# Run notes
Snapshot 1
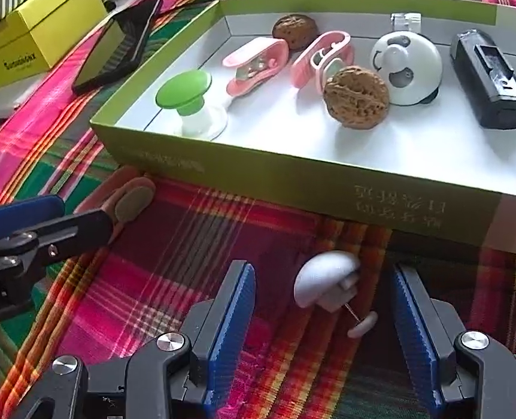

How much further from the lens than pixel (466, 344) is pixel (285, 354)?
0.054 m
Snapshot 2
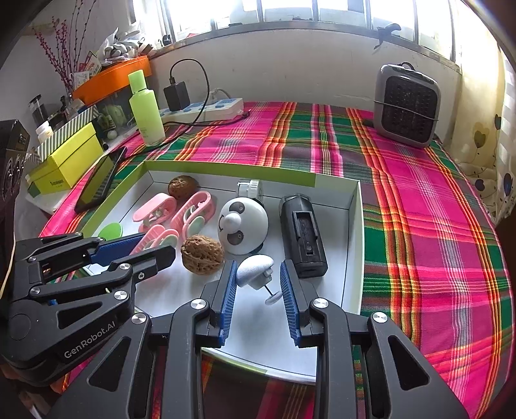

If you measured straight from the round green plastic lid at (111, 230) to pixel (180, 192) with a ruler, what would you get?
0.078 m
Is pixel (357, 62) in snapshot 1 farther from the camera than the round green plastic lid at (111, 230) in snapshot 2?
yep
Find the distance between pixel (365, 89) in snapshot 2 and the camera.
0.379 m
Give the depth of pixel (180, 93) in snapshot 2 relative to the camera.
0.363 m
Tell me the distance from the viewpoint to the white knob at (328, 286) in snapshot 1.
0.113 m
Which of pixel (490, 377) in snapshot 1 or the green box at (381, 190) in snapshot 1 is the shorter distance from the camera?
pixel (490, 377) in snapshot 1
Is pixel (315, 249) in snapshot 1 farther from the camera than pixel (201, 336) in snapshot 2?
yep
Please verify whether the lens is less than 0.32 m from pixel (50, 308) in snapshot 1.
yep
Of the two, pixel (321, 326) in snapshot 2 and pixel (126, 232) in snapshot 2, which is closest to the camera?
pixel (321, 326) in snapshot 2
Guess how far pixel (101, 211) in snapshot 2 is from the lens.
0.165 m
